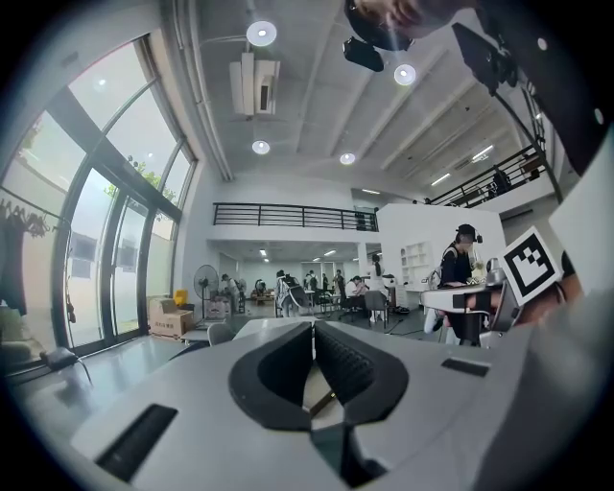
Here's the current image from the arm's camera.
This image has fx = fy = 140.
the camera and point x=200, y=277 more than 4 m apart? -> nope
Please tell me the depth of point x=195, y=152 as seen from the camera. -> about 2.97 m
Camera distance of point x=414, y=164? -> about 5.32 m
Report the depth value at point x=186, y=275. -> about 2.88 m
